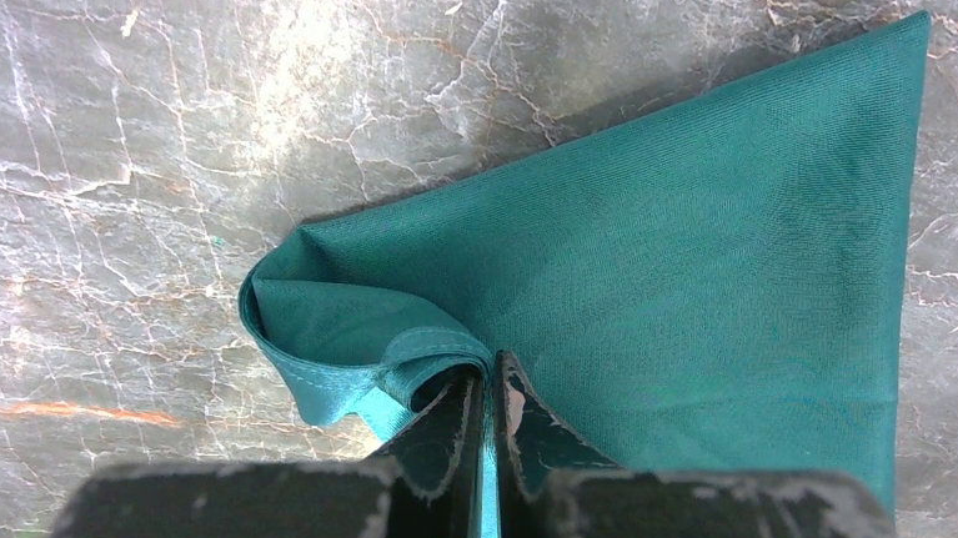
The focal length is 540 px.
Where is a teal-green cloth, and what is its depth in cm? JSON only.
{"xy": [668, 257], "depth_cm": 15.3}
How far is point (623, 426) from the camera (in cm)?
19.2
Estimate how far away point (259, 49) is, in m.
0.121
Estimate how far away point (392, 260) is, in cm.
15.0
